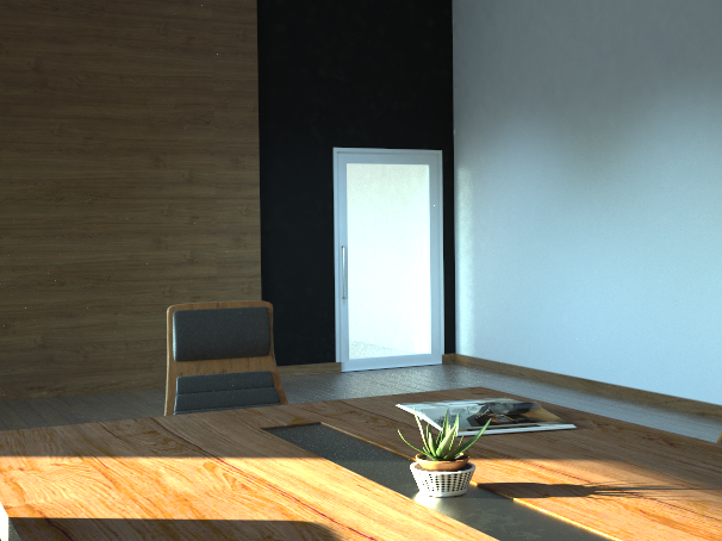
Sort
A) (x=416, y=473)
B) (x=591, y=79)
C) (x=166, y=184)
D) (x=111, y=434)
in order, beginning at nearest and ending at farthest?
(x=416, y=473)
(x=111, y=434)
(x=591, y=79)
(x=166, y=184)

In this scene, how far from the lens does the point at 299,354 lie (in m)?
10.0

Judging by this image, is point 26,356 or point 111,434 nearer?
point 111,434

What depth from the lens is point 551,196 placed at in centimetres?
923

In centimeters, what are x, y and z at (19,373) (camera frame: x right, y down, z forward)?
(-283, 85, 883)

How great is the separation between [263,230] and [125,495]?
752 centimetres

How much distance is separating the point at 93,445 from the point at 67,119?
21.3 ft

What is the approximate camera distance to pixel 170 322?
12.5 ft

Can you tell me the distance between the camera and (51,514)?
222 cm

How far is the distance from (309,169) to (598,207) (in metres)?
2.84

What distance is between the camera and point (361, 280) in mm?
10312

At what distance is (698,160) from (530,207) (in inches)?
84.1

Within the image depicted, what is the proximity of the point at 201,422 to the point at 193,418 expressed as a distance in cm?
7

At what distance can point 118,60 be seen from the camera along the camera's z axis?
9107 millimetres

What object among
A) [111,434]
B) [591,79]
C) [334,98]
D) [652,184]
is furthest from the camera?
[334,98]

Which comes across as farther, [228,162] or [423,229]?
[423,229]

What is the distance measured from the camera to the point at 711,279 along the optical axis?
7512 millimetres

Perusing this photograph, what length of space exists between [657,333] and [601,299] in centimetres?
70

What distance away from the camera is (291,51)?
390 inches

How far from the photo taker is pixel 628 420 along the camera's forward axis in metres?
7.48

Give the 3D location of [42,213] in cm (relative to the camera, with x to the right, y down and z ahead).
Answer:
(-266, -47, 887)

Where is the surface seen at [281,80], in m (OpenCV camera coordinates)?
(-0.74, -1.78, 9.86)
